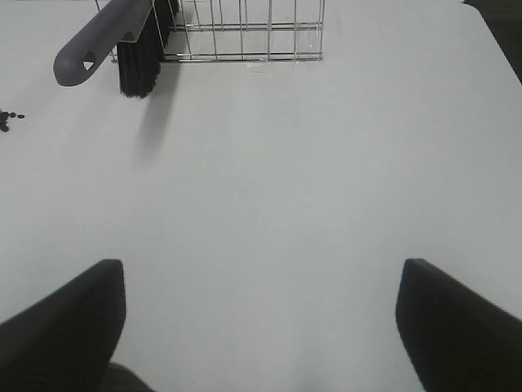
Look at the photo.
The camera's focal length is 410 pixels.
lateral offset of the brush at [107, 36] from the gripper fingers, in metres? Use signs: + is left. 0.146
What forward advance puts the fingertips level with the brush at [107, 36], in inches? 13.2
